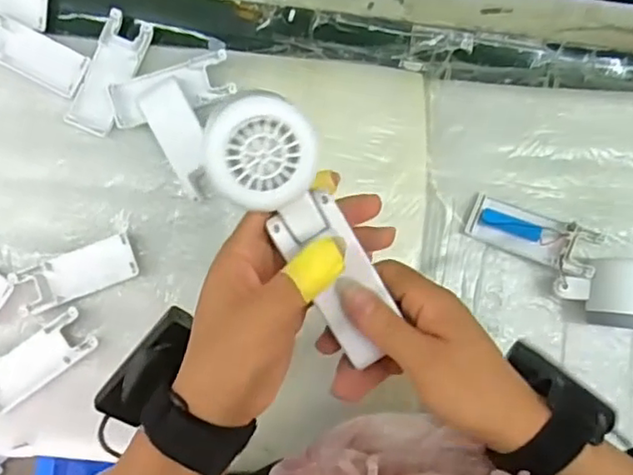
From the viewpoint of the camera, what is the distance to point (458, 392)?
323mm

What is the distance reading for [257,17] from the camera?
1.796 feet

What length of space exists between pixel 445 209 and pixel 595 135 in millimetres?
145

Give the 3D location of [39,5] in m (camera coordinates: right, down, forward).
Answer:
(-0.240, -0.201, 0.534)

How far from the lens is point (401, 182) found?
1.736 ft

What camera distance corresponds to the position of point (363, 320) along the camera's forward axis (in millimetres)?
339

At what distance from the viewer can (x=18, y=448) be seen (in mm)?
519

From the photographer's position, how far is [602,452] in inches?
13.05

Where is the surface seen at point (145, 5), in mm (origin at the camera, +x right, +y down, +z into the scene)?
(-153, -207, 552)

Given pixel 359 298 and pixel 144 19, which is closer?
pixel 359 298

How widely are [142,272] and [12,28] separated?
0.242m

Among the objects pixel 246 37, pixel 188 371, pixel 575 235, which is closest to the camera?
pixel 188 371

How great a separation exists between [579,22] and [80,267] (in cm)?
48.3

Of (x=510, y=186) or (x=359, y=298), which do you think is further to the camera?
(x=510, y=186)

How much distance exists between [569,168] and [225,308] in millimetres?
356

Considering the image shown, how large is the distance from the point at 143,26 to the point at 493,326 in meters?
0.395

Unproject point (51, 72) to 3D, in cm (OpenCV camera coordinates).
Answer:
(-22.8, -14.2, 53.0)

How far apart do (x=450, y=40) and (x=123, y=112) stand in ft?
0.953

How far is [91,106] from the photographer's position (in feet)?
1.735

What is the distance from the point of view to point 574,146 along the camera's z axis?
53.3 centimetres

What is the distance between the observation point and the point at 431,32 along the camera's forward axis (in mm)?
544

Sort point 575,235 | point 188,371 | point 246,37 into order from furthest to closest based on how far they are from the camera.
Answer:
point 246,37, point 575,235, point 188,371
